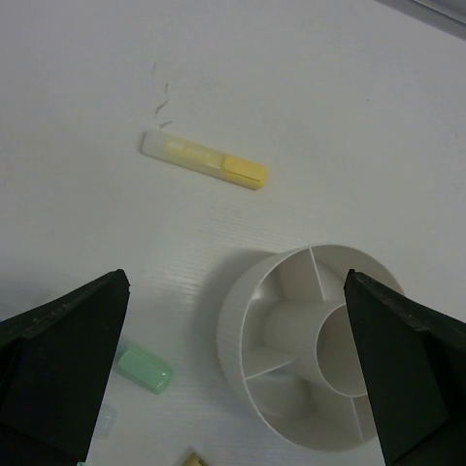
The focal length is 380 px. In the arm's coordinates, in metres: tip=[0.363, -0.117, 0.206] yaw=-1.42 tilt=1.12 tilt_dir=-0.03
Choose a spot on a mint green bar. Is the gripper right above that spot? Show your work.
Mint green bar: at (139, 364)
Going straight down, the gripper lands at: (164, 302)
Gap right in the image ≈ -0.019 m
Gap up in the image ≈ -0.051 m
Image right, in the arm's axes = (cos(yaw), sin(yaw)) = (cos(-1.42), sin(-1.42)) = (0.150, -0.989)
Image up, in the arm's axes = (-sin(yaw), cos(yaw)) = (0.989, 0.150)
Move = gap right × image right + gap up × image up = -0.019 × (0.150, -0.989) + (-0.051) × (0.989, 0.150) = (-0.053, 0.011) m
New position = tip + move = (0.363, -0.117) + (-0.053, 0.011) = (0.310, -0.106) m
Length of the move = √((-0.053)² + 0.011²) = 0.054 m
Lined up (within 0.02 m)? 0.054 ≥ 0.02, so no
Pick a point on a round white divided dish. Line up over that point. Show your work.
Round white divided dish: at (288, 356)
Going straight down, the gripper lands at: (164, 302)
Gap right in the image ≈ 0.079 m
Gap up in the image ≈ -0.042 m
Image right, in the arm's axes = (cos(yaw), sin(yaw)) = (cos(-1.42), sin(-1.42)) = (0.150, -0.989)
Image up, in the arm's axes = (-sin(yaw), cos(yaw)) = (0.989, 0.150)
Move = gap right × image right + gap up × image up = 0.079 × (0.150, -0.989) + (-0.042) × (0.989, 0.150) = (-0.030, -0.084) m
New position = tip + move = (0.363, -0.117) + (-0.030, -0.084) = (0.333, -0.201) m
Length of the move = √((-0.030)² + (-0.084)²) = 0.089 m
Lined up to begin with (within 0.02 m)? 0.089 ≥ 0.02, so no
